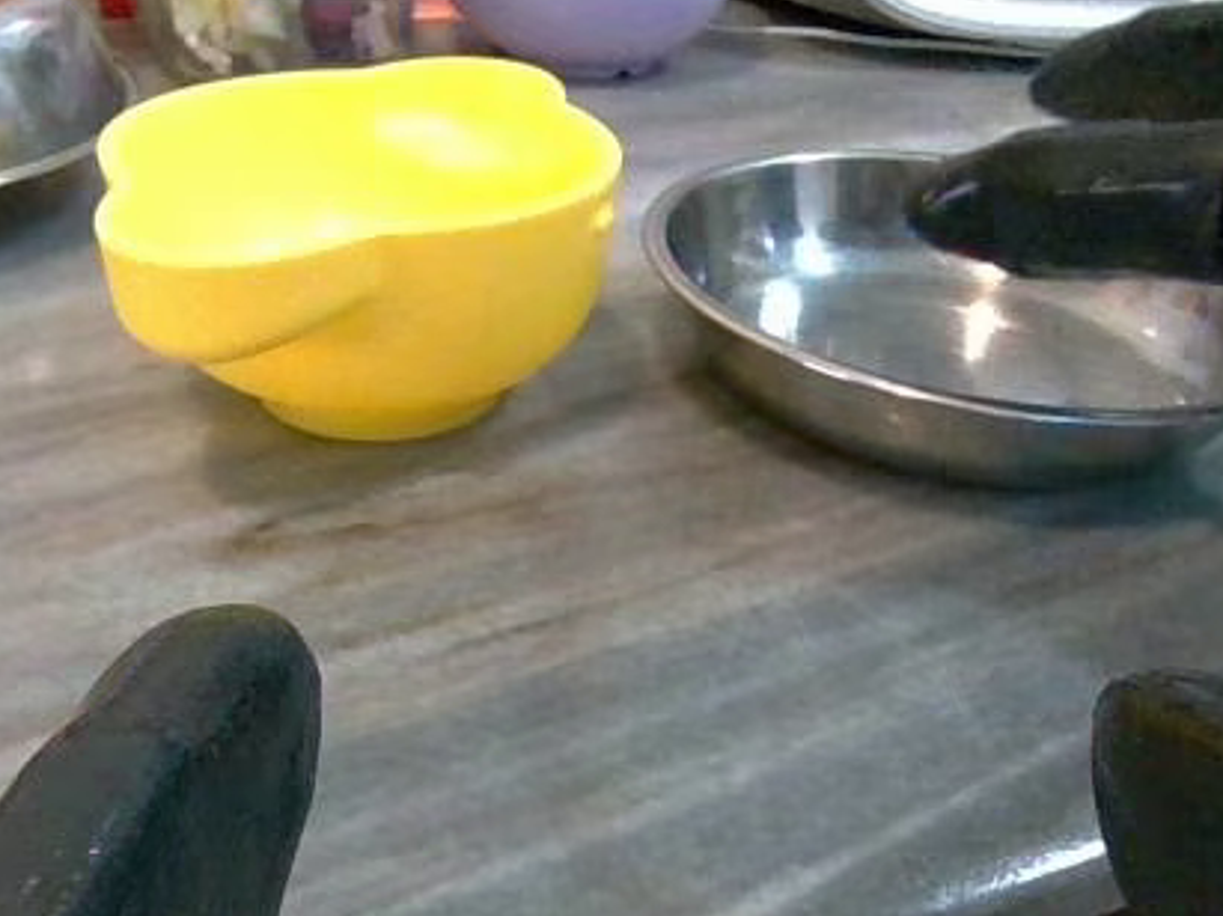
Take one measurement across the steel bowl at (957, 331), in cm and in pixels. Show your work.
Actual span ≈ 13.7 cm
Edge pixels: (655, 204), (1206, 437)
Span in the image = √((1206 − 655)² + (437 − 204)²) = 598 px
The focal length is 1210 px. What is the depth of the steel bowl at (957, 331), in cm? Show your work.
Depth = focal length × actual span / span in the image = 1210 × 13.7 / 598 = 27.7 cm
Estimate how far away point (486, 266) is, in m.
0.23
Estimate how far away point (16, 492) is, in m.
0.23
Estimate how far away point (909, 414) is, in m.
0.24
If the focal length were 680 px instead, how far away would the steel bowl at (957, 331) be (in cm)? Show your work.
Depth = focal length × actual span / span in the image = 680 × 13.7 / 598 = 15.6 cm
